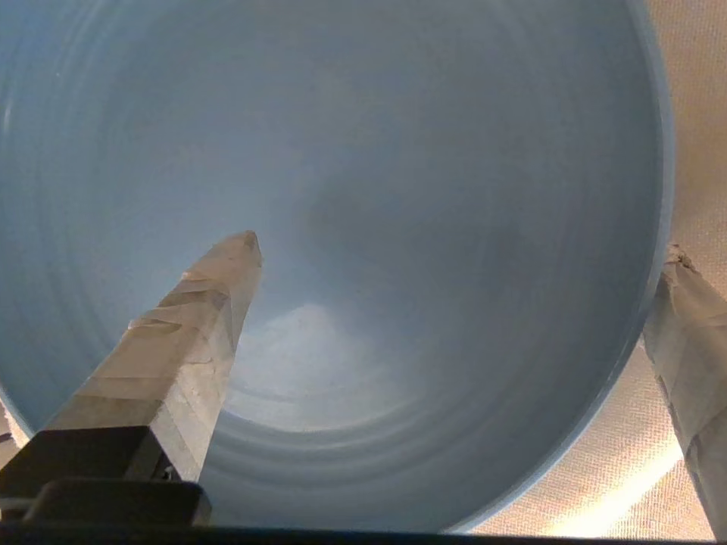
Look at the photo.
the spot at pixel column 73, row 300 vs the spot at pixel column 241, row 244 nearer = The spot at pixel column 241, row 244
estimated 3D distance, the spot at pixel column 73, row 300 to the spot at pixel column 241, row 244 = 8.6 cm
the spot at pixel column 258, row 369 depth (from camera) = 16.0 cm
d(the spot at pixel column 258, row 369, the spot at pixel column 390, row 400) = 4.5 cm
the spot at pixel column 519, row 333-the spot at pixel column 145, row 57 closer to camera = The spot at pixel column 519, row 333
distance from camera to the spot at pixel column 390, row 400 = 14.6 cm
